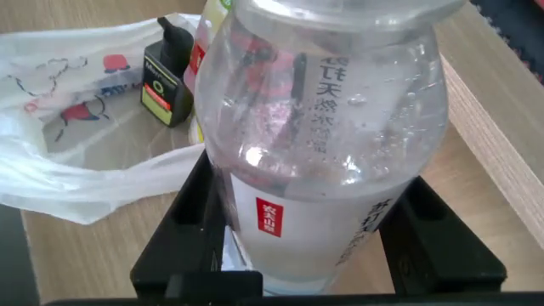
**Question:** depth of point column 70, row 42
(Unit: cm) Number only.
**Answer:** 30.8

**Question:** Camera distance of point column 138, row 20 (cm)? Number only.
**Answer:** 38.6

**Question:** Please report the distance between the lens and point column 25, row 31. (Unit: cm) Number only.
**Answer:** 31.4

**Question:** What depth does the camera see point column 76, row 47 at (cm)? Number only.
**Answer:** 31.3

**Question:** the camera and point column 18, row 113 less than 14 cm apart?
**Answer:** No.

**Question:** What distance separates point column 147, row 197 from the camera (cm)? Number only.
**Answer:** 32.7

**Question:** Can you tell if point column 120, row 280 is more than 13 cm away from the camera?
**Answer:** Yes.

